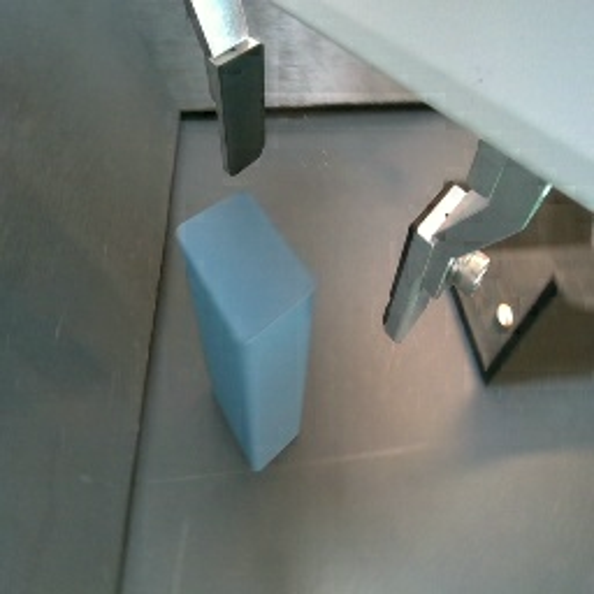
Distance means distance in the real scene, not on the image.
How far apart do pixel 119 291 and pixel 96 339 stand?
0.03 meters

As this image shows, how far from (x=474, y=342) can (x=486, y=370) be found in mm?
16

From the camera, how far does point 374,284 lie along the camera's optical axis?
0.857 feet

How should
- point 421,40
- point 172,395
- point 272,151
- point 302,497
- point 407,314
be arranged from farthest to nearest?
point 272,151 > point 172,395 > point 302,497 > point 407,314 > point 421,40

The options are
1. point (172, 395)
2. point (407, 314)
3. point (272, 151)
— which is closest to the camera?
point (407, 314)

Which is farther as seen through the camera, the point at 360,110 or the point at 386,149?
the point at 360,110

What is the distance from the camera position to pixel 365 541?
184 mm

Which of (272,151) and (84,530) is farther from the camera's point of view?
(272,151)

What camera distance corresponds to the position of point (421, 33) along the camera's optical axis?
67mm

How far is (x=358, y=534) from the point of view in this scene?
186 mm

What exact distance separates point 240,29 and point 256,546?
17.3 cm

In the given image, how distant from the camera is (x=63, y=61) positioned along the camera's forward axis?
0.24m

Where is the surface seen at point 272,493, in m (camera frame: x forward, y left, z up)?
(0.194, 0.009, -0.078)

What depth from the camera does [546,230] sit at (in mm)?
271

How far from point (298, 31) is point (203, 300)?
0.27 m

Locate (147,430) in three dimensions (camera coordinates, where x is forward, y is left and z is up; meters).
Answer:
(0.207, 0.082, -0.056)

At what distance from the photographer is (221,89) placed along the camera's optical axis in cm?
12.9

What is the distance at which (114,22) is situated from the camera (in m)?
0.30

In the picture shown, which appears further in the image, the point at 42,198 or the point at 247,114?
the point at 42,198

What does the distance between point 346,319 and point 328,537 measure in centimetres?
10.4

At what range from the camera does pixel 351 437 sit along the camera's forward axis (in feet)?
0.69

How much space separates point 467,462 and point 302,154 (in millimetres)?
225

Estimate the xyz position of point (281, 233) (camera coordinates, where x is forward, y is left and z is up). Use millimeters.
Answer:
(281, 6, 38)
